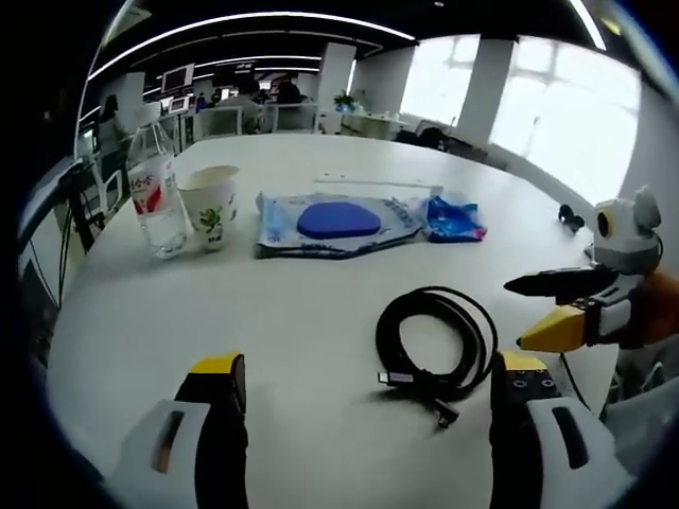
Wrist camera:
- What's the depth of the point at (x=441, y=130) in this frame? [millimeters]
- Approx. 2178 mm.
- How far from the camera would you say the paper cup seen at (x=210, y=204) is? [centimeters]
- Approx. 18.2 cm.
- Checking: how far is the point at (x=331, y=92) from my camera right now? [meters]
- Approx. 4.169 m.
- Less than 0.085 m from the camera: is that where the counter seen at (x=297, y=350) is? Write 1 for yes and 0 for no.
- 0
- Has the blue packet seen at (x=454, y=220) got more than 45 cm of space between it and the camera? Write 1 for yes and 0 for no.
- 0
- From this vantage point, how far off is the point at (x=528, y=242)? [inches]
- Approx. 16.0 in.
